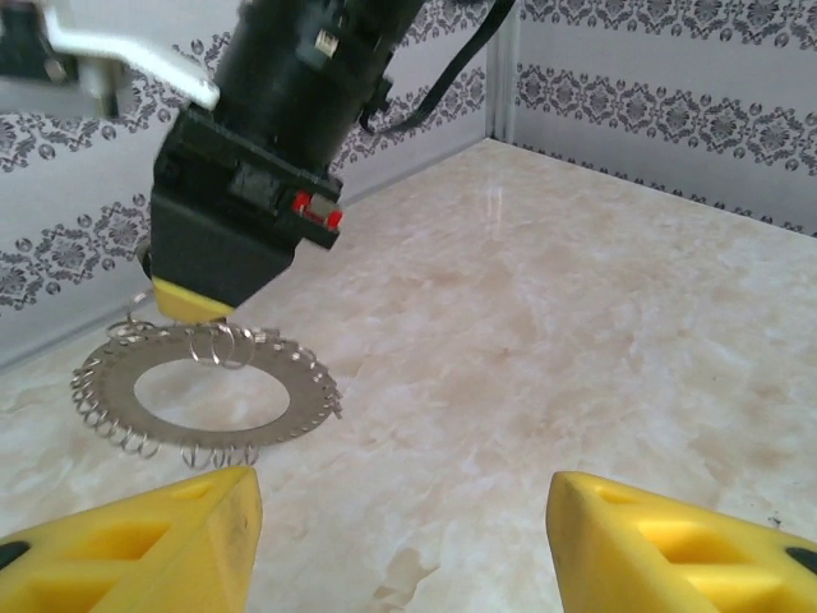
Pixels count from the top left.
[request] Advance the TCP 20 cm along its approach direction: would it remain short of the silver disc? Return a boolean.
[reply] false
[request] How far should the hand move laterally to line up with the silver disc? Answer in a sentence.
[reply] The lateral move that lines the hand up with the silver disc is 15.9 cm left.
